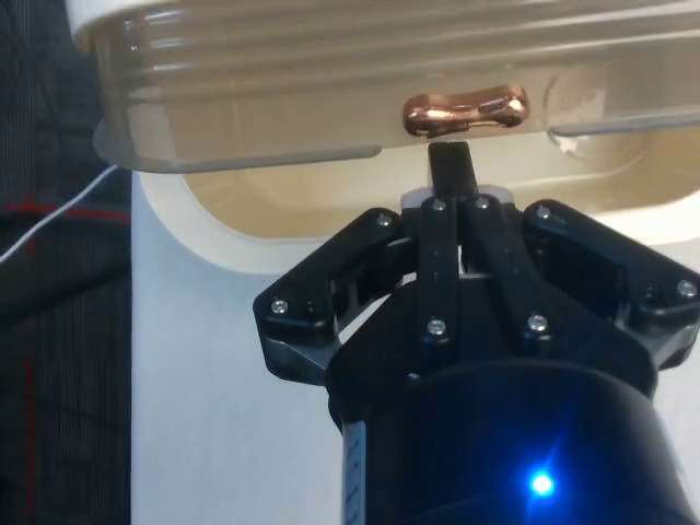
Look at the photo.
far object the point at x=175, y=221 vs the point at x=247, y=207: point at x=247, y=207
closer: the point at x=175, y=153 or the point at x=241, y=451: point at x=175, y=153
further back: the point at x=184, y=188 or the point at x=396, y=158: point at x=396, y=158
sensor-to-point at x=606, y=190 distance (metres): 0.450
